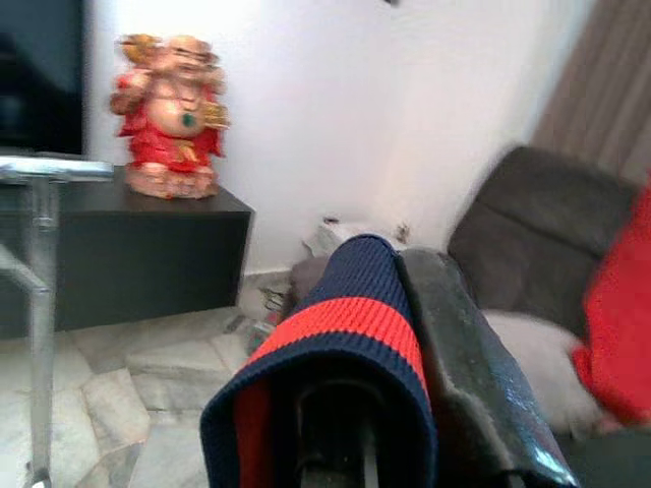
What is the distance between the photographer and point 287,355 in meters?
0.070

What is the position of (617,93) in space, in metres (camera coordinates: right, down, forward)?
(0.913, -0.459, 1.290)

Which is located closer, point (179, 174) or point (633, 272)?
point (633, 272)

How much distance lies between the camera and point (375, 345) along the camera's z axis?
7.2cm

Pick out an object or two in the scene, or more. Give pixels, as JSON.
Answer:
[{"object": "navy garment", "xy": [346, 324]}]

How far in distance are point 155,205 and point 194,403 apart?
0.578 m

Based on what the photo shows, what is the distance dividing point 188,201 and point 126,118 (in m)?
0.272

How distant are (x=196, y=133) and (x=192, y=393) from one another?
775mm

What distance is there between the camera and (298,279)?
92.1 cm

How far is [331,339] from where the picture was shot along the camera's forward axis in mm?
71

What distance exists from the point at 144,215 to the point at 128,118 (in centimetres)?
28.4

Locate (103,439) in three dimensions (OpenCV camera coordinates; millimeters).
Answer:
(-554, 498, 1031)

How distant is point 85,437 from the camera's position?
1.026 meters

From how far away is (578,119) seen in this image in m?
1.390

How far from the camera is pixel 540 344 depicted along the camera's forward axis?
840mm

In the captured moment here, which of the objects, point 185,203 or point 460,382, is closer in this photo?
point 460,382

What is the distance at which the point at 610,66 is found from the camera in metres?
1.320

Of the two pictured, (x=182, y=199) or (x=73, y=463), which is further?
(x=182, y=199)
